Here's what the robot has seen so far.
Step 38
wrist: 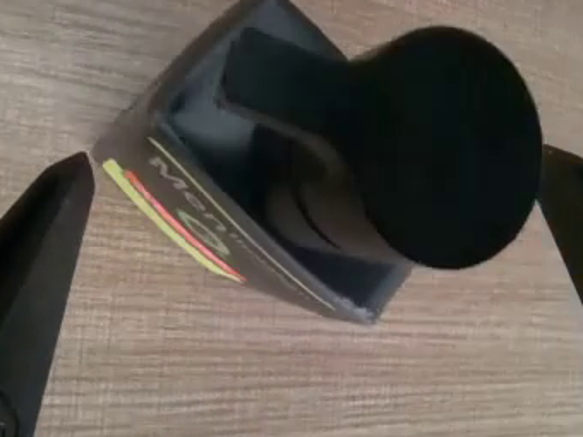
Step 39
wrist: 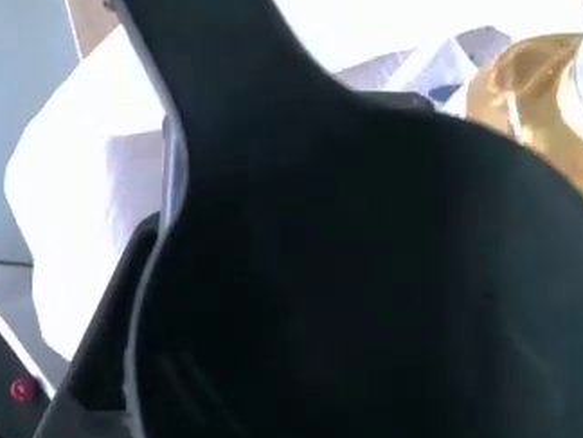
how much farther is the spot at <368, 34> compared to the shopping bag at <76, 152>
4.6 cm
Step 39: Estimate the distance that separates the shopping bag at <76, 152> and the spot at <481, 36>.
22.2 cm
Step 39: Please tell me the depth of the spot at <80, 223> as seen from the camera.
27.5 cm
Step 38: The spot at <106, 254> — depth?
17.8 cm
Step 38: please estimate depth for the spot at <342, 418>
21.7 cm
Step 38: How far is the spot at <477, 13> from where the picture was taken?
24.1 cm
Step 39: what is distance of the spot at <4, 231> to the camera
99.3 cm
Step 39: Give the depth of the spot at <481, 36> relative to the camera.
33.5 cm
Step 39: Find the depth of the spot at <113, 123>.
28.4 cm
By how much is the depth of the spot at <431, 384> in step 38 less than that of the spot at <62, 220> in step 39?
3.6 cm
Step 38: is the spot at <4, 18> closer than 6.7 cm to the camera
no
